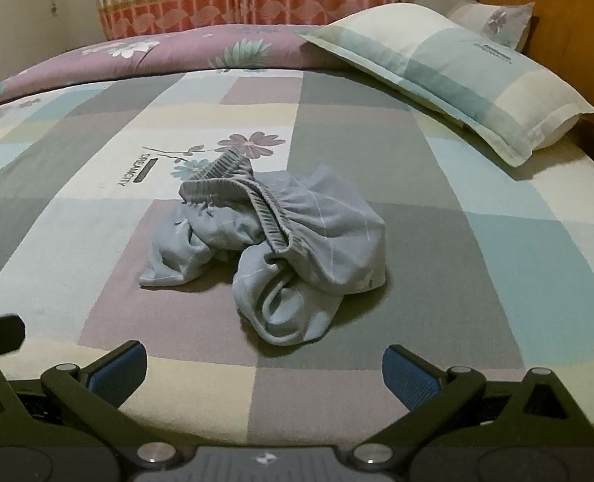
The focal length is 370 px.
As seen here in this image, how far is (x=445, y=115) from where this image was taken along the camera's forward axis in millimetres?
702

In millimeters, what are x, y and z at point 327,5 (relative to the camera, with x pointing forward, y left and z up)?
(2137, -240, 1609)

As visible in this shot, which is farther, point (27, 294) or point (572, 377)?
point (27, 294)

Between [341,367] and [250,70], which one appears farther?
[250,70]

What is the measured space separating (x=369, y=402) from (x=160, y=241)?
0.808ft

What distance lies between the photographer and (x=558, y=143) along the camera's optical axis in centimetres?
69.7

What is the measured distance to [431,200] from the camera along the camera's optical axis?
1.548 feet

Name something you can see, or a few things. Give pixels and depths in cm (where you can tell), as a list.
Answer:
- checked pillow (452, 70): 64.8 cm
- wooden headboard (585, 11)
- patchwork bed sheet (32, 198): 47.2 cm
- rolled purple floral quilt (140, 54): 96.7 cm

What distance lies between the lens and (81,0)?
6.558 ft

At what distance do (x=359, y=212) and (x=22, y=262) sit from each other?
0.399 meters

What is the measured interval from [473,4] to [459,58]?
0.920 m

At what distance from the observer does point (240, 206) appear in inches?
13.58

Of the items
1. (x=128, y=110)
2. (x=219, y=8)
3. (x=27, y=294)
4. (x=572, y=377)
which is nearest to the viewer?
(x=572, y=377)

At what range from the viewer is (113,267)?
363 mm

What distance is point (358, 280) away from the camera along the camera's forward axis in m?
0.311

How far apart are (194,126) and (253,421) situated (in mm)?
557

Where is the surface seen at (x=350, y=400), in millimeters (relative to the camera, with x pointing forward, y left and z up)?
(263, -42, -122)

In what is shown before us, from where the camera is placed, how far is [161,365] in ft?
0.916
